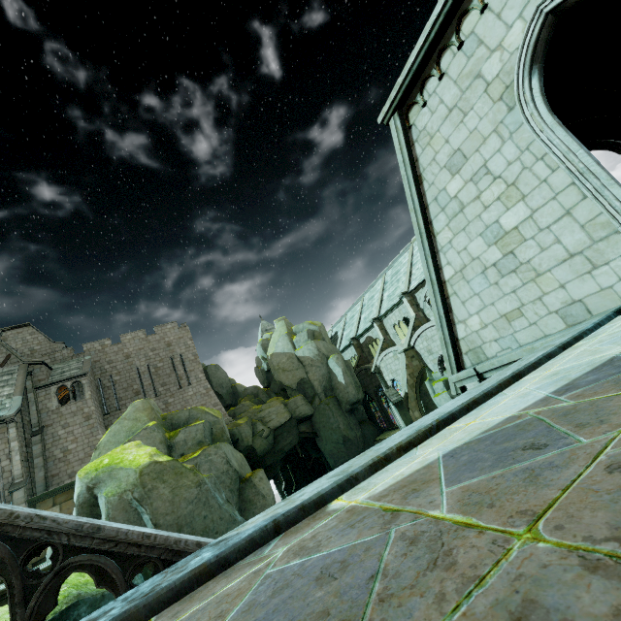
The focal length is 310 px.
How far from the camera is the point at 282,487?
155 ft

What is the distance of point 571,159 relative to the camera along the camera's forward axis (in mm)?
4871

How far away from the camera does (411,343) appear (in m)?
28.1

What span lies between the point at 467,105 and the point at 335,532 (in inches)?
288

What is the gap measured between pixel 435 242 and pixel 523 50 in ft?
11.5

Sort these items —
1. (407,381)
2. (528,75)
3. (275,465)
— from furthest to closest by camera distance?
(275,465), (407,381), (528,75)

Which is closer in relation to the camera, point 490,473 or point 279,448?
point 490,473

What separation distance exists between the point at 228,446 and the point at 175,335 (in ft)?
56.9

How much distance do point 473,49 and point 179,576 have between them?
325 inches

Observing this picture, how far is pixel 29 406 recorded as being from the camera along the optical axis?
24.6m

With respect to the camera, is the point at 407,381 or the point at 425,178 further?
the point at 407,381

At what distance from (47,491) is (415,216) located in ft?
89.7

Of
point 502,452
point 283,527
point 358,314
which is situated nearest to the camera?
point 502,452

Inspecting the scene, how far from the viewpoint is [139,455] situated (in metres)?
12.2

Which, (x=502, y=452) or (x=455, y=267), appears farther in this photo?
(x=455, y=267)

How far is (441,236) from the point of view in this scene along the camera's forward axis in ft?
23.5

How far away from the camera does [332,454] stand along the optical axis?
32.2 meters

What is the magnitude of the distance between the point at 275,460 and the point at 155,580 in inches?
1223

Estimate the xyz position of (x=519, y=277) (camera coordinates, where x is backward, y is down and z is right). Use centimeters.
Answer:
(-595, -62, 401)

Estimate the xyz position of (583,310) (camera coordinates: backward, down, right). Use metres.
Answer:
(-5.21, -0.01, 4.59)

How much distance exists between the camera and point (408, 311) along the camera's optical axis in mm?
32094

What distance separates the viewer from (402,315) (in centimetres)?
3306

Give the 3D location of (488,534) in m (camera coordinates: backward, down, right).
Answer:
(-0.97, 0.70, 0.56)
